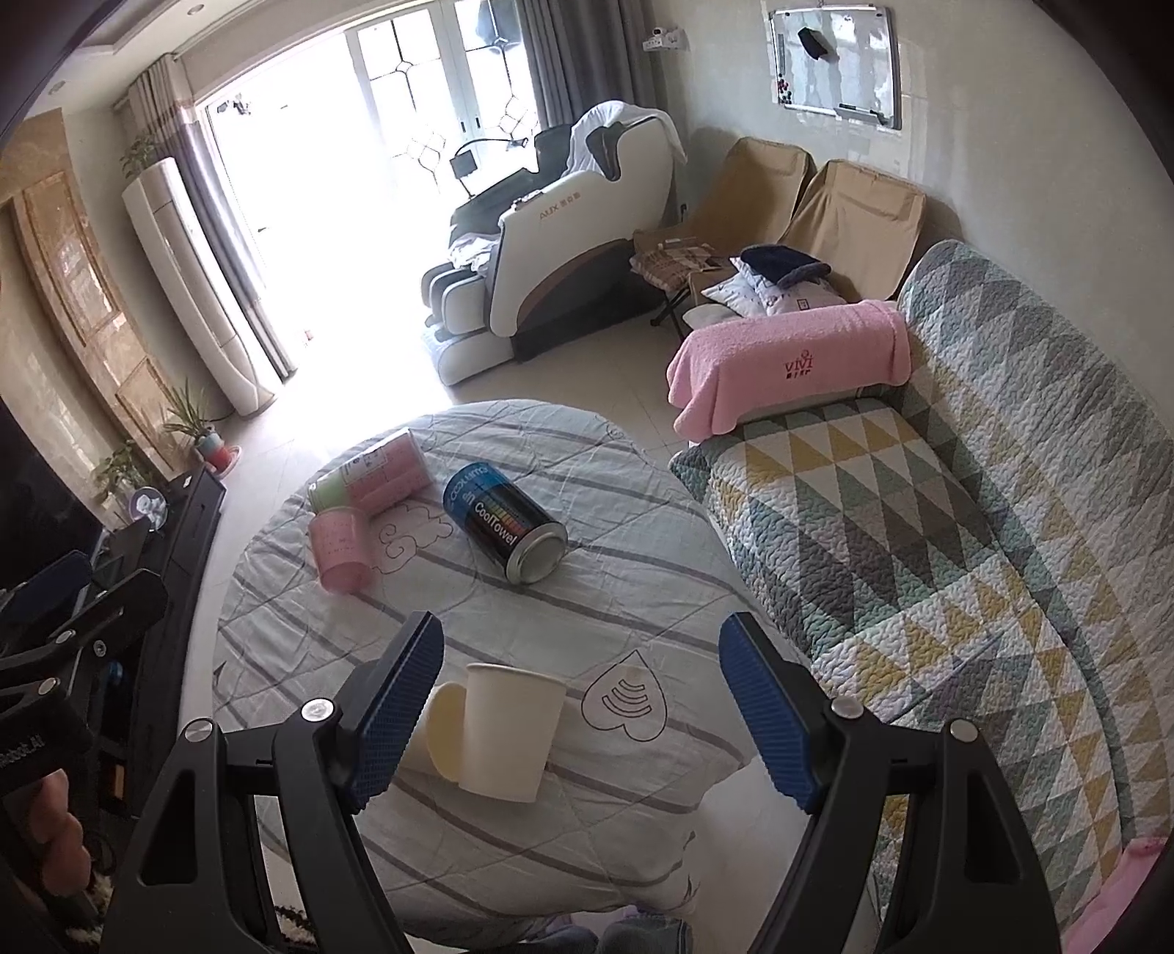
Query: At the same distance, could all of the white paper cup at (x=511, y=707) be captured in a frame sized to just contain the pink towel at (x=731, y=369)?
A: yes
B: no
Result: A
Query: Does the white paper cup need a bigger clear spot on the shelf than the pink towel at (x=731, y=369) before the robot sets it down?
A: no
B: yes
Result: A
